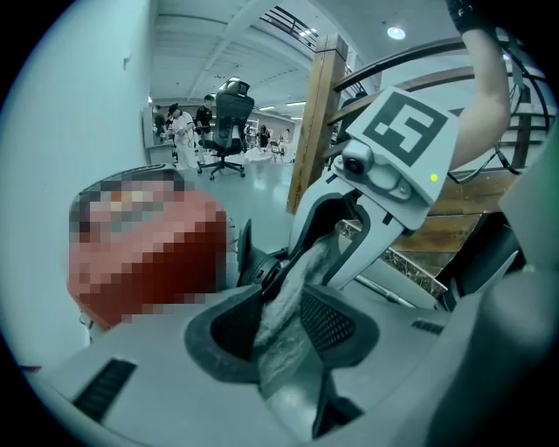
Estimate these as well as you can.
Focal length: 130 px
Using depth, how far is the point at (284, 247) from the point at (189, 241)?
[A] 644 mm
[B] 406 mm
A
Please report the distance between the lens and the point at (392, 145).
[A] 75 mm
[B] 39 mm
[C] 21 mm
A
I need to know: is the point at (386, 126) over 30 mm from the camera?
[A] Yes
[B] No
A
If I'm looking through this camera, how far away is the point at (359, 228)?
[A] 1405 mm
[B] 819 mm
B
Give me the range from the camera to the point at (284, 247).
[A] 1280 mm
[B] 398 mm
[C] 2297 mm
[D] 714 mm
D
what depth is the point at (189, 241) at
[A] 89 mm
[B] 50 mm
A
Need depth of the point at (299, 106) from the camera.
[A] 3737 mm
[B] 6013 mm
A
Estimate the true distance between the point at (392, 145) and the point at (359, 228).
[A] 1843 mm
[B] 3868 mm
[C] 878 mm
[D] 418 mm
C
